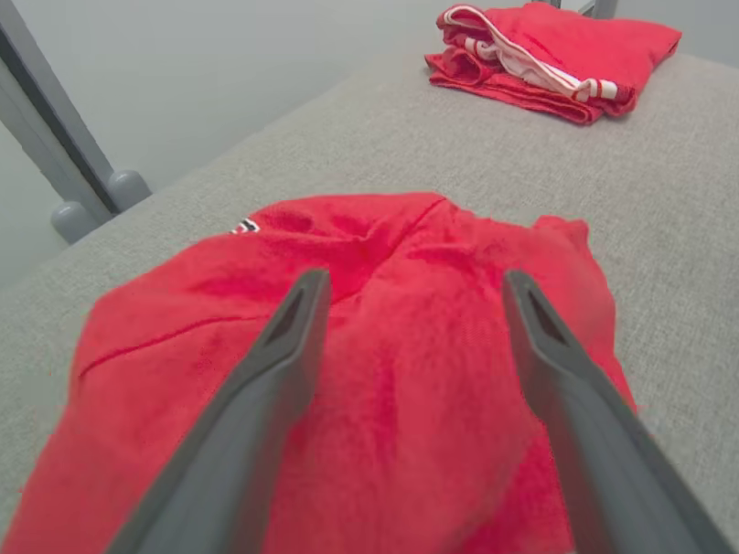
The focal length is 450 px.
* **camera range to the surface at x=184, y=94:** 56.0 cm.
* **the surface at x=293, y=4 observed depth:** 59.1 cm.
* **the surface at x=145, y=523 range from camera:** 5.9 cm.
* **the surface at x=127, y=124 / the surface at x=519, y=18 distance:** 44.1 cm.
* **camera-to-surface at x=312, y=157 distance:** 31.8 cm.
* **which nearer the surface at x=147, y=137 or the surface at x=519, y=18:** The surface at x=519, y=18.
* **the surface at x=293, y=4 distance from the surface at x=145, y=523:** 66.7 cm.
